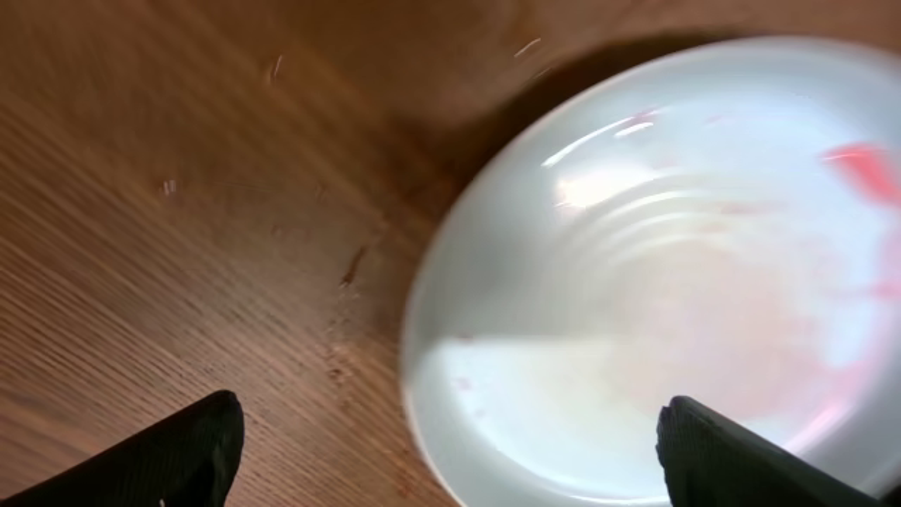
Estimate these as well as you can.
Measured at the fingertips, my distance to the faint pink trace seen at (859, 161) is 15 cm.
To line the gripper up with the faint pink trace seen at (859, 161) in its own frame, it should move 12 cm right and 4 cm up.
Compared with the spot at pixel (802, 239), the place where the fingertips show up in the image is lower.
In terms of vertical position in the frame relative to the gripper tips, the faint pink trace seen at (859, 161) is further up.
